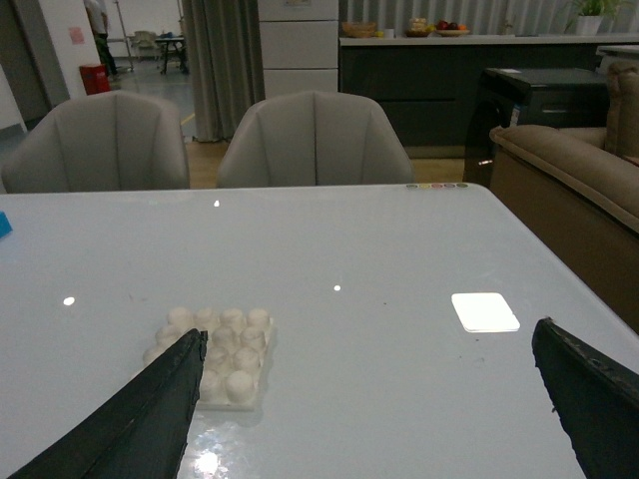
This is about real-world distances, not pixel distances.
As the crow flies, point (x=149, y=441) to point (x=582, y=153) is one thousand three hundred thirty-eight millimetres.
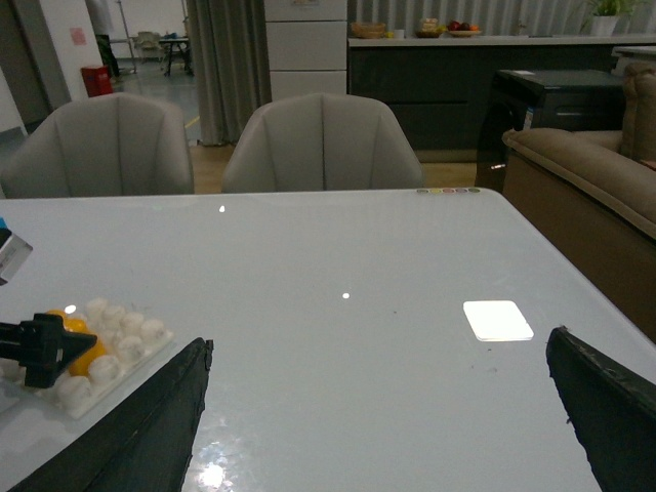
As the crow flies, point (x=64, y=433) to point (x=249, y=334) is two hundred seven millimetres.
